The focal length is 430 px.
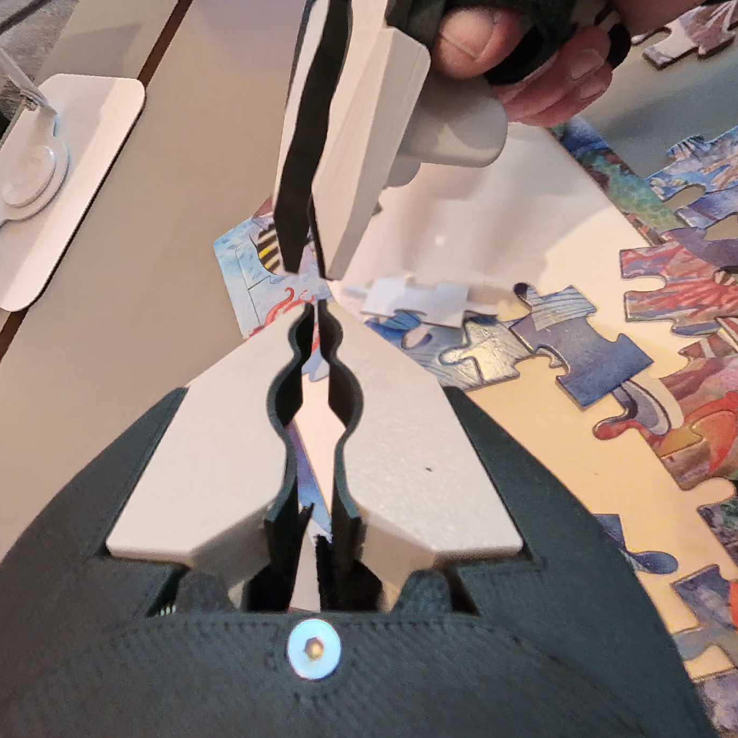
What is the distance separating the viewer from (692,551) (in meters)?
0.181

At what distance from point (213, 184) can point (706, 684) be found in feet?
1.155

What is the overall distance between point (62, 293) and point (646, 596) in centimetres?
37.9

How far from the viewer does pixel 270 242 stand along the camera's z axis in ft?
0.866

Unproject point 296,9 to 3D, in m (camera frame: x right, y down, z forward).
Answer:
(-0.058, -0.275, 0.308)

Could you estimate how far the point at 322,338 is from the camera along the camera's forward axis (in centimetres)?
12.5

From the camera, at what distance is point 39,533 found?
0.200ft

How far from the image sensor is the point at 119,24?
0.373 m

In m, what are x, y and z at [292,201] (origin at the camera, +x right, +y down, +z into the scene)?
(-0.031, -0.064, 0.156)

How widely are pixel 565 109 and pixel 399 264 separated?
97mm

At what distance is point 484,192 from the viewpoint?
0.235 metres

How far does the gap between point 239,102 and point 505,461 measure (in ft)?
1.093

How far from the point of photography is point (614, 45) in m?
0.171

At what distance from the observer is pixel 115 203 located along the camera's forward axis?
1.026 feet

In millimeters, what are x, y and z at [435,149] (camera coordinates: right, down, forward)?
(18, -68, 131)

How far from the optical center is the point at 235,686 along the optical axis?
0.152 ft
